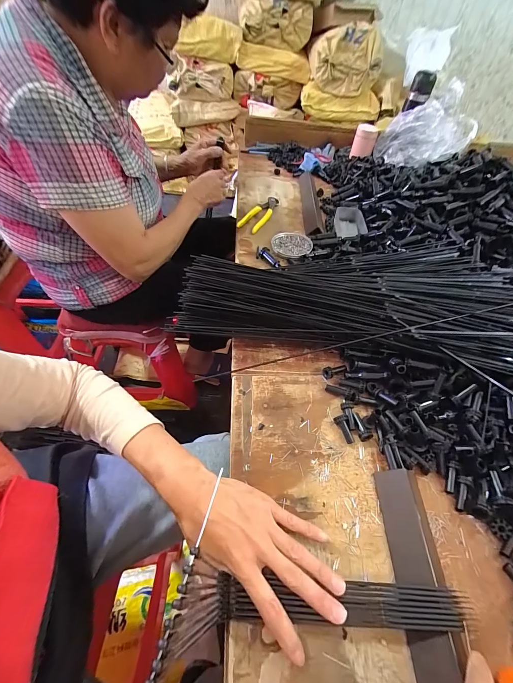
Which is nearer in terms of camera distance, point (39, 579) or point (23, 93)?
point (39, 579)

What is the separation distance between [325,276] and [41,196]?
0.51 m

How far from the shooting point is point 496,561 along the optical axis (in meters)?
0.30

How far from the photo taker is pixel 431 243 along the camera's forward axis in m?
0.58

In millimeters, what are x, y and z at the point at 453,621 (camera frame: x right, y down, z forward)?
(176, 250, 245)

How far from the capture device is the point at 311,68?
5.554 feet

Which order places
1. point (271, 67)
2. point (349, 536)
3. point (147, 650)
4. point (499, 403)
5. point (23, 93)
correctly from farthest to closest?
point (271, 67)
point (147, 650)
point (23, 93)
point (499, 403)
point (349, 536)

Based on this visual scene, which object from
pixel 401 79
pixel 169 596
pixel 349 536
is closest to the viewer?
pixel 349 536

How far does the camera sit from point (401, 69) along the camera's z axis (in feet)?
4.91

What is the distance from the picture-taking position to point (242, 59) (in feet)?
5.76

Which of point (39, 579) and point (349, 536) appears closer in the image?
point (39, 579)

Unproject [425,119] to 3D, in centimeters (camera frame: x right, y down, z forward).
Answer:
(46.3, -60.4, 77.8)

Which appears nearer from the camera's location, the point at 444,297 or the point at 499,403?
the point at 499,403

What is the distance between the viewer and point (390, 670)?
247mm

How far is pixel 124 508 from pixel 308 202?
77.4cm

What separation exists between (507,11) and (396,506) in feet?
9.03

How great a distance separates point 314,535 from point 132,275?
59.4 cm

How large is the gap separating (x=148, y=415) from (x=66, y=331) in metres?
0.62

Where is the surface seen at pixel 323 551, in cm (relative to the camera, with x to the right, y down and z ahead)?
(7.3, 22.6, 30.0)

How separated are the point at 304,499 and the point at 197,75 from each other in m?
2.20

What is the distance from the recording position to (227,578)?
280 millimetres

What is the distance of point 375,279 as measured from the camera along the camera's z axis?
46.7 cm

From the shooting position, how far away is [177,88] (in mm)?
1698
